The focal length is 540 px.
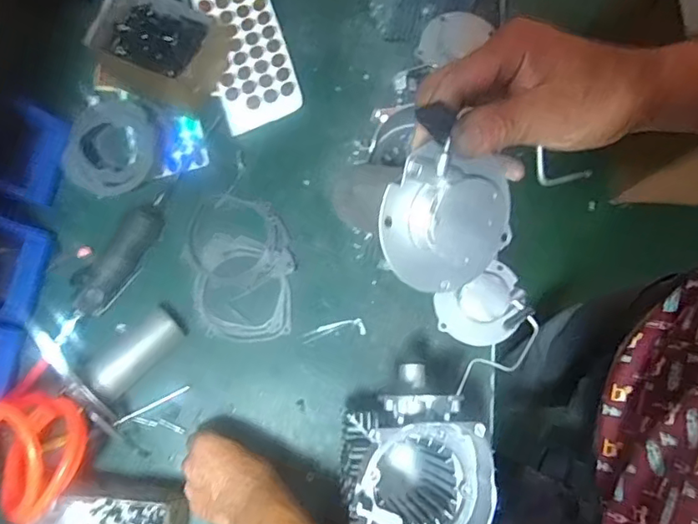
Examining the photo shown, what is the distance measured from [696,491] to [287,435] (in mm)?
462

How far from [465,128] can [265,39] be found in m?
0.55

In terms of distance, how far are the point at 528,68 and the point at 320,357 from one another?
0.45 meters

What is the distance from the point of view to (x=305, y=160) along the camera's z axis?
719 mm

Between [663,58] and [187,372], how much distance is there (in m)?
0.56

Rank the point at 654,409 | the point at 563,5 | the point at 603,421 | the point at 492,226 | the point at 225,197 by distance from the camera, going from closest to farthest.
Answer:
the point at 492,226 → the point at 654,409 → the point at 603,421 → the point at 225,197 → the point at 563,5

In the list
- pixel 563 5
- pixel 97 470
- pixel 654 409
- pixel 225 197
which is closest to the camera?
pixel 654 409

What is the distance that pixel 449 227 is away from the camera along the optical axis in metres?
0.31

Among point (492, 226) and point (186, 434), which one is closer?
point (492, 226)

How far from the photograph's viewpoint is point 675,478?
295mm

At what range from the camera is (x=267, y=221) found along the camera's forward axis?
696 mm

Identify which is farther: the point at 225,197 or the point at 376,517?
the point at 225,197

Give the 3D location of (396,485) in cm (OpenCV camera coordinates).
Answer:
(5.1, 24.8, 60.2)

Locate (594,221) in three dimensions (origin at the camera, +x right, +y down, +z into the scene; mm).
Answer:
(691, -116, 1580)

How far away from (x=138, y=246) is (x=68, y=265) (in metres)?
0.09

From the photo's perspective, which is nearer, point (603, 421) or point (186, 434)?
point (603, 421)

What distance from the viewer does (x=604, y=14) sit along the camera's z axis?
167.6 centimetres

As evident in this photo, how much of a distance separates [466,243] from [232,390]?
1.407 feet

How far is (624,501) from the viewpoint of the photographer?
35.8 centimetres

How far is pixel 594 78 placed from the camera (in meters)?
0.30

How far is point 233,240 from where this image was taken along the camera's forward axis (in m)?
0.69

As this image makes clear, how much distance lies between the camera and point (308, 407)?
65.6cm

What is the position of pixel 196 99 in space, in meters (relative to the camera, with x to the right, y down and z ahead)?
(-0.192, -0.203, 0.668)
